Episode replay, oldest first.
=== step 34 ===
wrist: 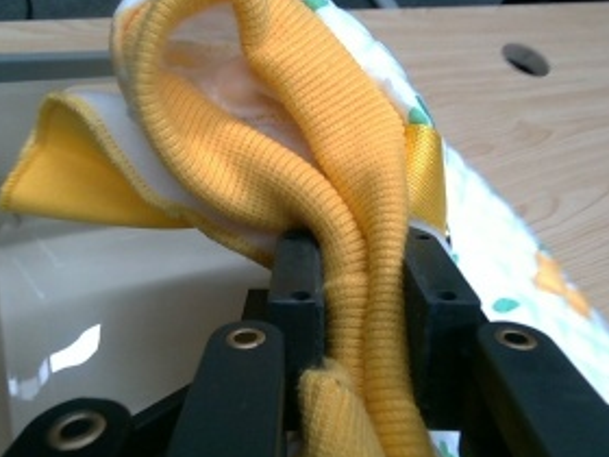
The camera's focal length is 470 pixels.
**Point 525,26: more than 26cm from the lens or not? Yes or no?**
yes

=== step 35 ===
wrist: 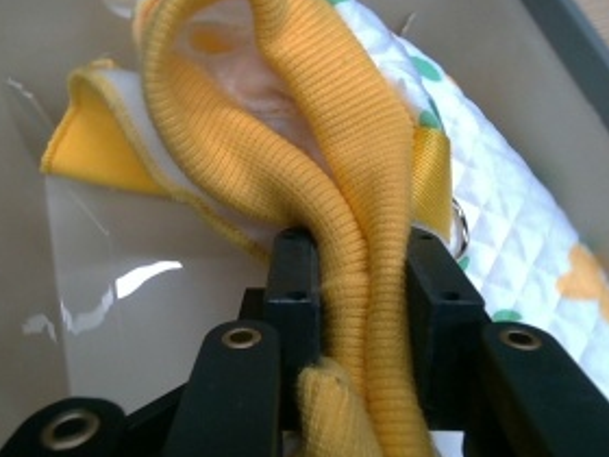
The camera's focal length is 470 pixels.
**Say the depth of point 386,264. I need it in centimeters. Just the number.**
9.1

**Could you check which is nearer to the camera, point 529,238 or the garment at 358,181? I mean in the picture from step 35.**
garment at 358,181

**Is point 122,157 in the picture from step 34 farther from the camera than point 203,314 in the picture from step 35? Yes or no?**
no

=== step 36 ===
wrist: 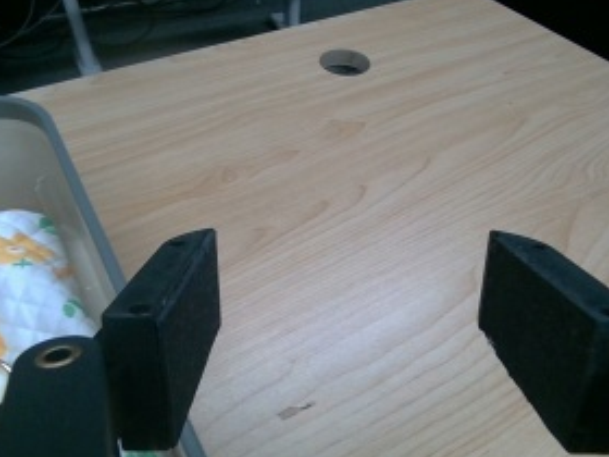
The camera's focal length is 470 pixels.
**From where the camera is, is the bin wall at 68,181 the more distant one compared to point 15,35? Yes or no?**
no

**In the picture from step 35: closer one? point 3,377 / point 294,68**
point 294,68

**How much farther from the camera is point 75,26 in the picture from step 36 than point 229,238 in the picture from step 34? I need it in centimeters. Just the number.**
129.8

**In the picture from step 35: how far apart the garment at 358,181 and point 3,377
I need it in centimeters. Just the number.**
11.2

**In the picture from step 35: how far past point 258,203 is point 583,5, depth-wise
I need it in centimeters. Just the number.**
17.8

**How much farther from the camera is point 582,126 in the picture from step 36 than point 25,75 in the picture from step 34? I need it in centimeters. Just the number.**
21.4

